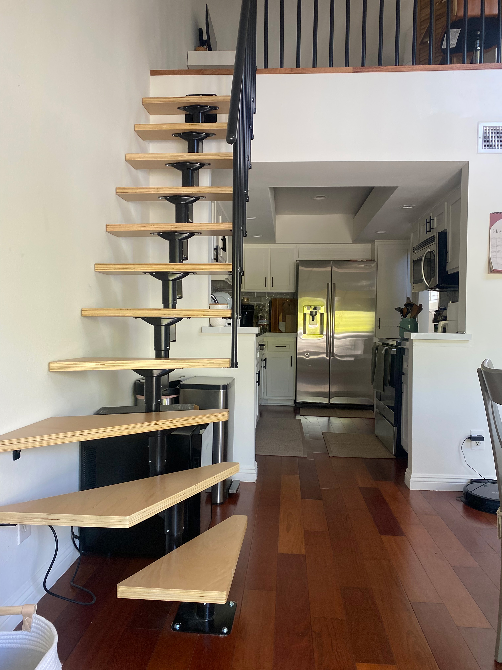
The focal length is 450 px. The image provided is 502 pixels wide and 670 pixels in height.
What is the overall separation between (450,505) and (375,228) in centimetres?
338

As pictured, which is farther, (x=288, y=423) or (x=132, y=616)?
(x=288, y=423)

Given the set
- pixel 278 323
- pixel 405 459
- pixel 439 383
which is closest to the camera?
pixel 439 383

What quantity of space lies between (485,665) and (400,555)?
2.30ft

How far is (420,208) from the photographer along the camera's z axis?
425cm

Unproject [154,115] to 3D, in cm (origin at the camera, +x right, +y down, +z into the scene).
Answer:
(-67, -152, 315)

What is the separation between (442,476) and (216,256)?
2.35m

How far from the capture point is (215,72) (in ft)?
10.3

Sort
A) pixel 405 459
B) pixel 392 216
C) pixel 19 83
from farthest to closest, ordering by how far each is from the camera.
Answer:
1. pixel 392 216
2. pixel 405 459
3. pixel 19 83

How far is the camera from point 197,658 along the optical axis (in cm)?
146

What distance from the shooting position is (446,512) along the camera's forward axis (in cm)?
266

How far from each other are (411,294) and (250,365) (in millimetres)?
3472

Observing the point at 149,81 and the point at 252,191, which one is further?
the point at 252,191

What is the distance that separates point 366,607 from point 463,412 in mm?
1707

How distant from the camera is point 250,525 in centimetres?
245

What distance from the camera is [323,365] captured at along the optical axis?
5.95 m

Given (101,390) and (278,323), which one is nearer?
(101,390)

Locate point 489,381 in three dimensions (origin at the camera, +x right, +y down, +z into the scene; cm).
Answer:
(74, 15, 141)

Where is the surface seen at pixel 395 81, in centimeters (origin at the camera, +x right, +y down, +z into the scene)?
(95, -167, 299)

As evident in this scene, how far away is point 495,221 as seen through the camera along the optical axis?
9.73 feet

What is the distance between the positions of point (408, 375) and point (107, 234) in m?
2.33

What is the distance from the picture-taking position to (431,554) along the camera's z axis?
215cm

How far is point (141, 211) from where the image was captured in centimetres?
301
